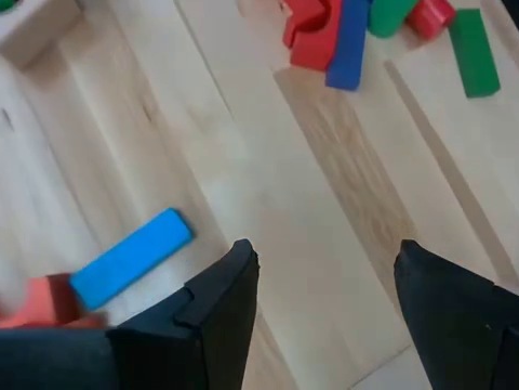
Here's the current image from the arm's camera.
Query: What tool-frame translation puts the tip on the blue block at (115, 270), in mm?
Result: 121 to the left, then 60 down, then 91 forward
